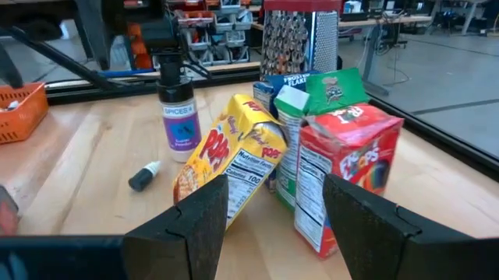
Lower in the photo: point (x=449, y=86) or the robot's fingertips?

the robot's fingertips

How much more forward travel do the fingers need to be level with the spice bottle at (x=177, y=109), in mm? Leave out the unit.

207

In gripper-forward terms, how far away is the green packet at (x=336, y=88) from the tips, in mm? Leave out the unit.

121

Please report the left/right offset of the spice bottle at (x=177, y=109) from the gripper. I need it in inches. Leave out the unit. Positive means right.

-4.0

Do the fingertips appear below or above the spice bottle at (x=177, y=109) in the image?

below

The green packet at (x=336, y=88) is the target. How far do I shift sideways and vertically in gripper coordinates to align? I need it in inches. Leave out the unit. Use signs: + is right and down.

[2.4, -0.9]

